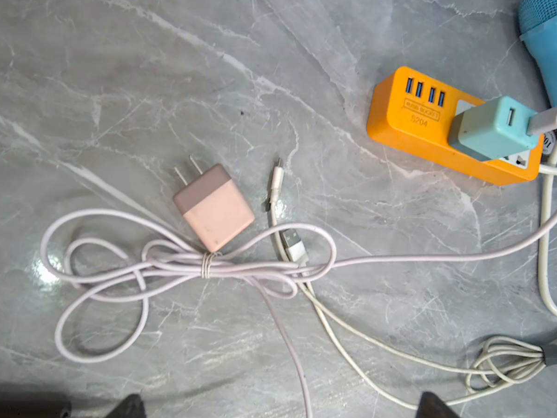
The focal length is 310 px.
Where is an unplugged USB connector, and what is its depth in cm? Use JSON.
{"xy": [293, 243], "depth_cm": 25.3}
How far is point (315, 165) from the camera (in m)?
0.262
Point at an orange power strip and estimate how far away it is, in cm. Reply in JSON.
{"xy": [397, 118], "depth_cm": 24.7}
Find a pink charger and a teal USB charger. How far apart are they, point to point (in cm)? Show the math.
Pink charger: pixel (214, 210), depth ≈ 21.5 cm
Teal USB charger: pixel (489, 133), depth ≈ 22.2 cm
Gap across the image ≈ 20.1 cm
Depth gap = 22.2 − 21.5 = 0.7 cm
Total distance = √(gap across the image² + depth gap²) = √(20.1² + 0.7²) = 20.1 cm
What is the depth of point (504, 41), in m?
0.314
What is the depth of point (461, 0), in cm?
30.1
